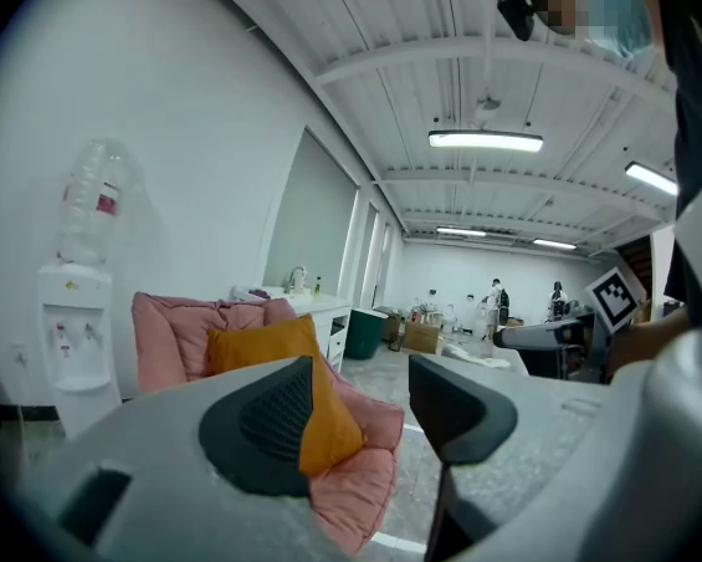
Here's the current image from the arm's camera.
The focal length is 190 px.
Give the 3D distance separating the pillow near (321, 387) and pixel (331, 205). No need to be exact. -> 2.3 m
